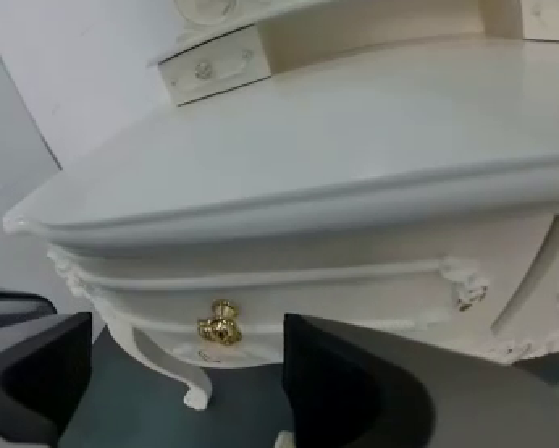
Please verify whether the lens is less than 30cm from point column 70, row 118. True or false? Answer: False
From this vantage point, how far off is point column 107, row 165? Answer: Somewhere near 20.0cm.
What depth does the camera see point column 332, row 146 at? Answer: Close to 12.4cm.
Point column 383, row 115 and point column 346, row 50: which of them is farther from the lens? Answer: Point column 346, row 50 is the more distant one.
